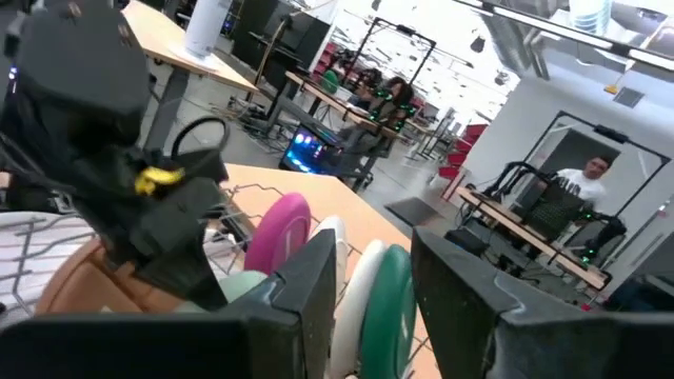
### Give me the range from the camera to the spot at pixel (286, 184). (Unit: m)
The spot at pixel (286, 184) has a depth from the camera of 1.21 meters.

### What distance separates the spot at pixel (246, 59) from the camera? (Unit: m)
The z-distance from the camera to the spot at pixel (246, 59) is 3.79 meters.

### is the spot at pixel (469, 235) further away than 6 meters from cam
No.

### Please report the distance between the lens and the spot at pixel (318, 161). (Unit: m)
The spot at pixel (318, 161) is at a depth of 3.00 meters.

